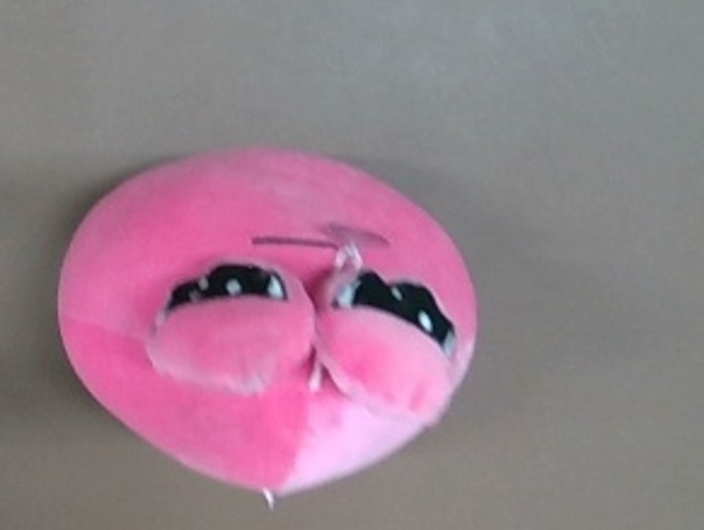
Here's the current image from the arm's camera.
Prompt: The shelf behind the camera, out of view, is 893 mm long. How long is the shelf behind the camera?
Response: 893 mm

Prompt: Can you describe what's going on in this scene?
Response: A rounded pink plush toy rests alone on a plain grey-brown surface. It has big black-and-white eyes half covered by puffy pink lids, and a thin dark line stitched on it like a mouth. Nothing else is around it.

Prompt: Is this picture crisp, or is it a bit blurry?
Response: A bit blurry

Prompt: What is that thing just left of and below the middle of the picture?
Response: A pink plush toy

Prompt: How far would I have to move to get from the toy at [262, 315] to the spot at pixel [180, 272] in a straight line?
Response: 58 mm.

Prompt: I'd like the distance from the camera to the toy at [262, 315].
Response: 313 mm.

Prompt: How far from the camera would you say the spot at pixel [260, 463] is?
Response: 378 mm.

